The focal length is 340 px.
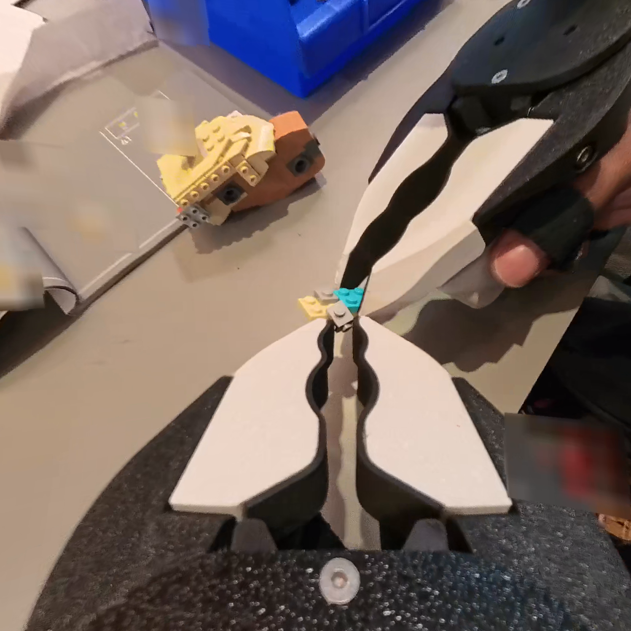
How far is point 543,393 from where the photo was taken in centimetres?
25.6

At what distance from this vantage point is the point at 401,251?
0.132 meters

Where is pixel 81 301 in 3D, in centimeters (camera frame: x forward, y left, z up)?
(24.1, 15.2, 0.7)

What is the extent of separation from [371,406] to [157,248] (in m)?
0.224

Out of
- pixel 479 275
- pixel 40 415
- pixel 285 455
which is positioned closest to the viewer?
pixel 285 455

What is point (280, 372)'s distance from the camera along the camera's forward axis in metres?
0.096

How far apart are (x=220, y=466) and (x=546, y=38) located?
0.176 metres

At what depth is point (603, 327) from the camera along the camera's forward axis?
0.262m

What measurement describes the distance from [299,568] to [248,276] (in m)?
0.206

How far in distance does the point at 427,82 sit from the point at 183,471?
0.333 m

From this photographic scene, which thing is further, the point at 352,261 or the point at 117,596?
the point at 352,261

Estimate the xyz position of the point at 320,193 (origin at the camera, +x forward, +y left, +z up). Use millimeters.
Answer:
(259, -6, 87)

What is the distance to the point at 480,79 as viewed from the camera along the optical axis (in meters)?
0.142

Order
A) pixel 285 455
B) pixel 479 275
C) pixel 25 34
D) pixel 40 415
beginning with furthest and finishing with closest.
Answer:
pixel 25 34 > pixel 40 415 > pixel 479 275 > pixel 285 455

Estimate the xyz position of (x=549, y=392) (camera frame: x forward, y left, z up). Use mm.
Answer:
(252, -189, -63)

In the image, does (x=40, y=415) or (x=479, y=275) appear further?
(x=40, y=415)

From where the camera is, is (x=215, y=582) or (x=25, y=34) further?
(x=25, y=34)

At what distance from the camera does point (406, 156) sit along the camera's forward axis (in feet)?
0.523

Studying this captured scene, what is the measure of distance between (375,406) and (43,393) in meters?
0.234

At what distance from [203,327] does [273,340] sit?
47 millimetres

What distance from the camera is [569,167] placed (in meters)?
0.107

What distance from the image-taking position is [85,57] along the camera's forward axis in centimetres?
33.6

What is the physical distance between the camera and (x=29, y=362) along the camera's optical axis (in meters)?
0.234
